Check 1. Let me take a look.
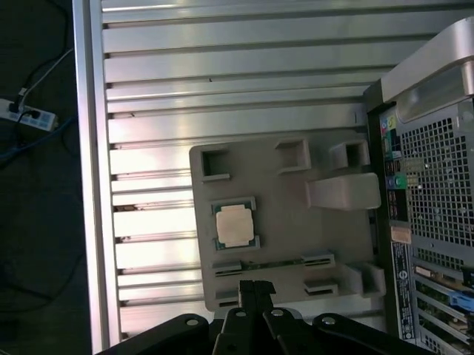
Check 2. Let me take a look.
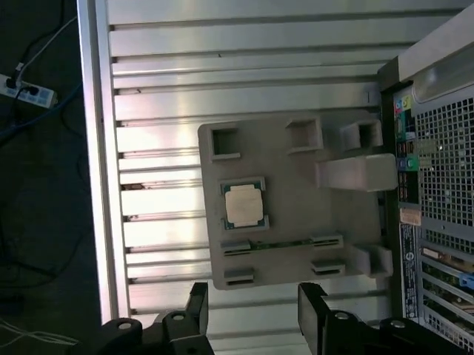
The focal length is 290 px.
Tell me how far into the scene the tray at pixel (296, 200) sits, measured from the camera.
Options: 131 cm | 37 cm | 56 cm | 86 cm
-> 37 cm
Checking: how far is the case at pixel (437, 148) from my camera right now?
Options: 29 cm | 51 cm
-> 29 cm
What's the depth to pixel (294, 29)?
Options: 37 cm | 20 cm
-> 37 cm
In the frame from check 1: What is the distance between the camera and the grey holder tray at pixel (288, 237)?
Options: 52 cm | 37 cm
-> 37 cm
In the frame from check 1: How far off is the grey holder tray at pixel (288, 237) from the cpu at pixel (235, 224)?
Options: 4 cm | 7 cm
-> 7 cm
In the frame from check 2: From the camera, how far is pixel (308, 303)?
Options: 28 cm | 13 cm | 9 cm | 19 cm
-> 13 cm
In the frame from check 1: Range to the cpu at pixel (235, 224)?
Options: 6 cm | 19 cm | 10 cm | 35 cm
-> 35 cm
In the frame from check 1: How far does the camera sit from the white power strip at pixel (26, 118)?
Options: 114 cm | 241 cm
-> 114 cm
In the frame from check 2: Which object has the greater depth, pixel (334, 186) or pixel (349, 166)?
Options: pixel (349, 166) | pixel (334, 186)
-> pixel (334, 186)
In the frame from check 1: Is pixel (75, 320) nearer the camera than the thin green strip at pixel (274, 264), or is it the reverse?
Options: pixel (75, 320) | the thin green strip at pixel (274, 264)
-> the thin green strip at pixel (274, 264)
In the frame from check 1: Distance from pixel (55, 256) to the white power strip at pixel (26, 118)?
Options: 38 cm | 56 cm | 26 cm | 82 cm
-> 56 cm
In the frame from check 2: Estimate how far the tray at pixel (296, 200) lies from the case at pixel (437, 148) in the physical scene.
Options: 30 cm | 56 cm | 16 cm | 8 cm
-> 16 cm
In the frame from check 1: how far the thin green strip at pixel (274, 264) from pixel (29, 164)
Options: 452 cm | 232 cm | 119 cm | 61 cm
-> 119 cm
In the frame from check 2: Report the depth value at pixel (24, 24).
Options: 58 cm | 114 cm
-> 114 cm
